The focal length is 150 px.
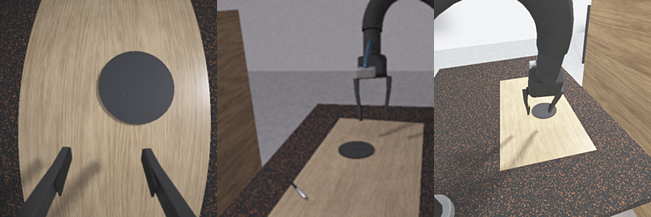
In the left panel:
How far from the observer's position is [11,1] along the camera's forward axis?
9.22 inches

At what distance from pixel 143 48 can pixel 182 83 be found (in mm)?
69

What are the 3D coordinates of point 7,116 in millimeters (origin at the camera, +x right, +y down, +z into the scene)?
(-155, 8, 199)

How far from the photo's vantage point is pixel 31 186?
0.182m

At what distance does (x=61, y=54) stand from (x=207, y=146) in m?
0.238

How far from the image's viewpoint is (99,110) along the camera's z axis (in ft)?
0.614

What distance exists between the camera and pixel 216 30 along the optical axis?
191mm

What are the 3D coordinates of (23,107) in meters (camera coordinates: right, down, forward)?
(-0.123, -0.004, 0.196)

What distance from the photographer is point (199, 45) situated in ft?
0.618

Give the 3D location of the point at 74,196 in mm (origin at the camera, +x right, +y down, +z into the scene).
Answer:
(-47, 116, 176)

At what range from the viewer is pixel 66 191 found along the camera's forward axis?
6.99 inches

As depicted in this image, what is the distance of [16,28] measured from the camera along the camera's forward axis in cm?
21.9

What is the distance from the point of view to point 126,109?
0.593ft

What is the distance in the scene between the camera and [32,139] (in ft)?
0.622
